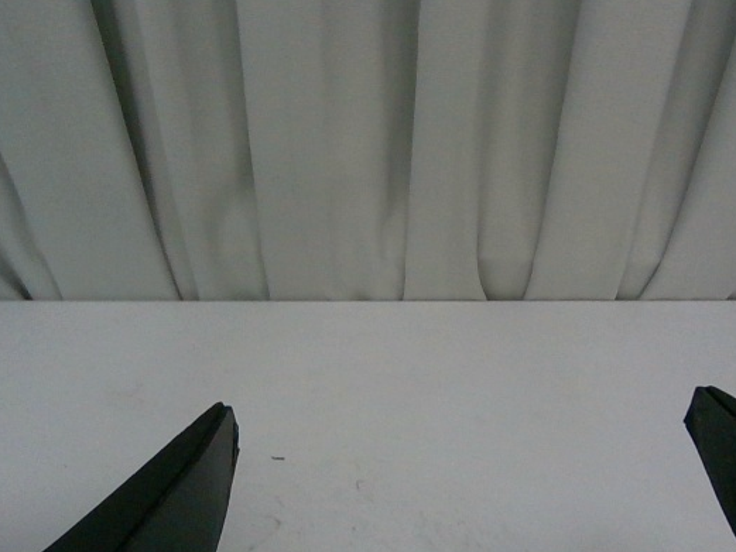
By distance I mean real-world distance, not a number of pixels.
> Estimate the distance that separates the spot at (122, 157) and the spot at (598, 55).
38.3cm
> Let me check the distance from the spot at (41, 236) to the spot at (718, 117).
58.9cm
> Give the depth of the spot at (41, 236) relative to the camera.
52.6cm
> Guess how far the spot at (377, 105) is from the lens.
44.1cm
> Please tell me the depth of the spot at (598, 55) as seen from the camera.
40.2cm
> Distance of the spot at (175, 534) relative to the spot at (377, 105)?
40.3cm
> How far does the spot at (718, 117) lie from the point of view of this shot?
42.9cm
